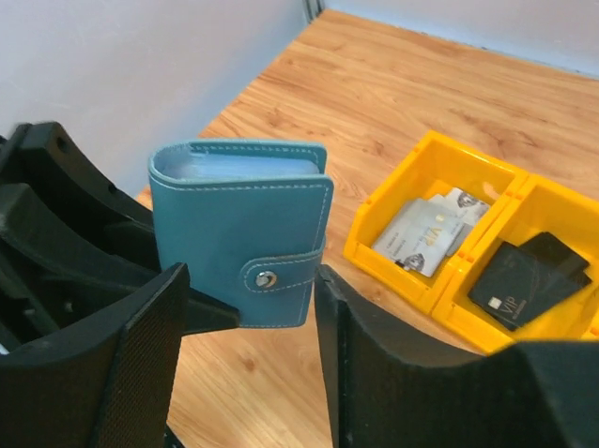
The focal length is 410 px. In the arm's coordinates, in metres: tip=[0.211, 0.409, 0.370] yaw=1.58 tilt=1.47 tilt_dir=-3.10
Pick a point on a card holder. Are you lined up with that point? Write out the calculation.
Card holder: pixel (242, 189)
Going straight down, the gripper lands at: (354, 416)
Offset right in the picture ~ 0.000 m
Offset up in the picture ~ 0.028 m
Picture right, in the arm's axes = (cos(yaw), sin(yaw)) = (cos(1.58), sin(1.58)) = (-0.009, 1.000)
Picture up, in the arm's axes = (-sin(yaw), cos(yaw)) = (-1.000, -0.009)
Move = offset right * picture right + offset up * picture up = 0.000 * (-0.009, 1.000) + 0.028 * (-1.000, -0.009) = (-0.028, 0.000) m
Goal = tip + move = (0.211, 0.409) + (-0.028, 0.000) = (0.183, 0.409) m
Distance to move = sqrt((-0.028)**2 + 0.000**2) = 0.028 m
Lined up (within 0.02 m)? 0.028 >= 0.02, so no
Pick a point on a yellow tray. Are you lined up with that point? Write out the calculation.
Yellow tray: pixel (444, 164)
Going straight down, the gripper lands at: (354, 416)
Offset right in the picture ~ 0.146 m
Offset up in the picture ~ 0.273 m
Picture right, in the arm's axes = (cos(yaw), sin(yaw)) = (cos(1.58), sin(1.58)) = (-0.009, 1.000)
Picture up, in the arm's axes = (-sin(yaw), cos(yaw)) = (-1.000, -0.009)
Move = offset right * picture right + offset up * picture up = 0.146 * (-0.009, 1.000) + 0.273 * (-1.000, -0.009) = (-0.274, 0.144) m
Goal = tip + move = (0.211, 0.409) + (-0.274, 0.144) = (-0.063, 0.553) m
Distance to move = sqrt((-0.274)**2 + 0.144**2) = 0.310 m
Lined up (within 0.02 m)? 0.310 >= 0.02, so no
